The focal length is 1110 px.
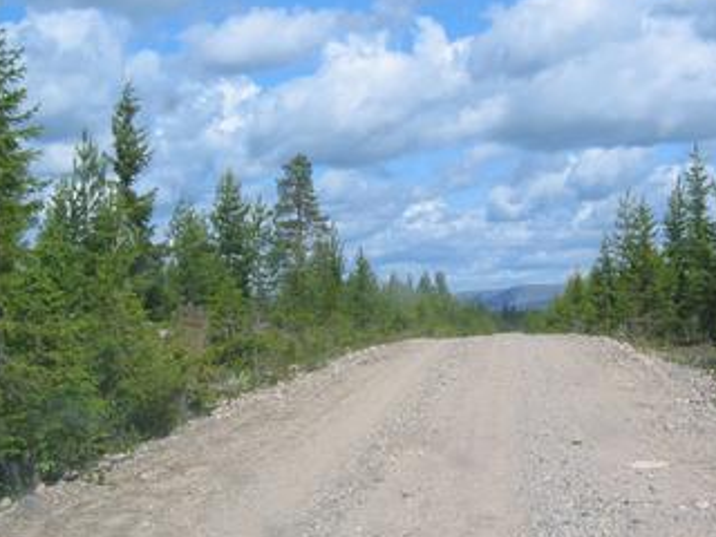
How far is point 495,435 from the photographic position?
1754 centimetres

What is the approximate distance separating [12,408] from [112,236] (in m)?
13.4

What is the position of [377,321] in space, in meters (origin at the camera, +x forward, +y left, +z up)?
(62.87, -1.11, -2.97)

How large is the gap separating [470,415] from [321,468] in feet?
17.5

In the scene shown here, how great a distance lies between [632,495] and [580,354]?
21.0m

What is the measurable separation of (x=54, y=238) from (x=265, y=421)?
17.1 ft

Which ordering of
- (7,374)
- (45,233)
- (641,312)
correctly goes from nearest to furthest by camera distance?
(7,374)
(45,233)
(641,312)

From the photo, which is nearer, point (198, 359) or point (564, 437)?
point (564, 437)

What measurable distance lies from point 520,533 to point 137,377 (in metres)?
9.32

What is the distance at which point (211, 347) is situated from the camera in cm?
2428

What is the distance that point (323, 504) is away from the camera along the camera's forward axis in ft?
42.5

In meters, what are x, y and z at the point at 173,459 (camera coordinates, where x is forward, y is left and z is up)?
(16.84, 2.72, -2.84)

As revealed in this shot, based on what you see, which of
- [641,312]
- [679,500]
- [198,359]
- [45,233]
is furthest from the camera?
[641,312]

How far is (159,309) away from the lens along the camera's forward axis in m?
35.9

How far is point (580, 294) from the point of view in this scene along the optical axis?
71451mm

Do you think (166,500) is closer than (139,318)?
Yes

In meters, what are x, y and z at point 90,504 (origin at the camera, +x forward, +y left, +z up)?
(13.81, 3.21, -2.85)

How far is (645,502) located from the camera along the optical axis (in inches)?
477

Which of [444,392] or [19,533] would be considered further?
[444,392]

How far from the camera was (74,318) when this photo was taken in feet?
56.2

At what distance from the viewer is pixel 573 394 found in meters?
22.3

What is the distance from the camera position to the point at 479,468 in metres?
14.8

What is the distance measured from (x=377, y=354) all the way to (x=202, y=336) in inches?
334
